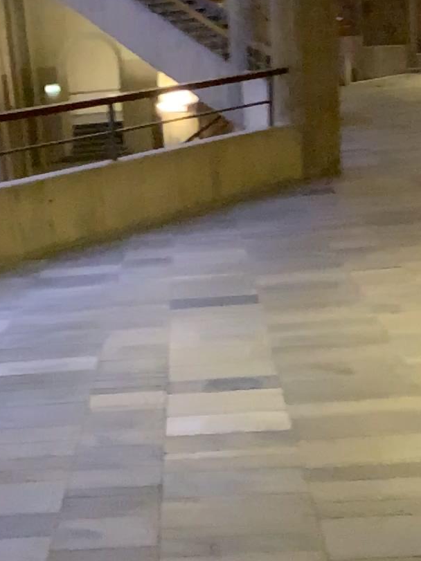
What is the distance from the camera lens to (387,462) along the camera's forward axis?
3511mm

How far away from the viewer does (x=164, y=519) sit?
3.19 m

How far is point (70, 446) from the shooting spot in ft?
12.5

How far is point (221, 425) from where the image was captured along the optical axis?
390 cm

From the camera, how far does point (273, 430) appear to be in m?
3.82
